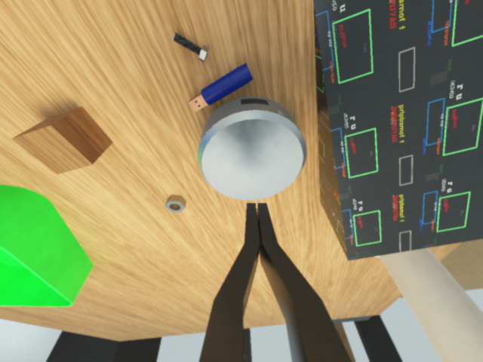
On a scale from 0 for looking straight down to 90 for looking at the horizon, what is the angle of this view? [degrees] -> ~43 degrees
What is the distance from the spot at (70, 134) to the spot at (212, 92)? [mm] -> ~102 millimetres
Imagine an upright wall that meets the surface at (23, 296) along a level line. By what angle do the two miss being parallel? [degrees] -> ~0 degrees
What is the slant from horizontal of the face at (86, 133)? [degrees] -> ~90 degrees
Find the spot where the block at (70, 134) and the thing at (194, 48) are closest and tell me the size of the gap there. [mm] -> ~89 millimetres
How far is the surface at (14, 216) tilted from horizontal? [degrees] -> ~90 degrees
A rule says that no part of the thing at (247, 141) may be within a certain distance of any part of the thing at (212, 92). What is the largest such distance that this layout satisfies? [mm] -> ~5 millimetres
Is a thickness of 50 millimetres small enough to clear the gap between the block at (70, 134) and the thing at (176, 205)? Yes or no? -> yes
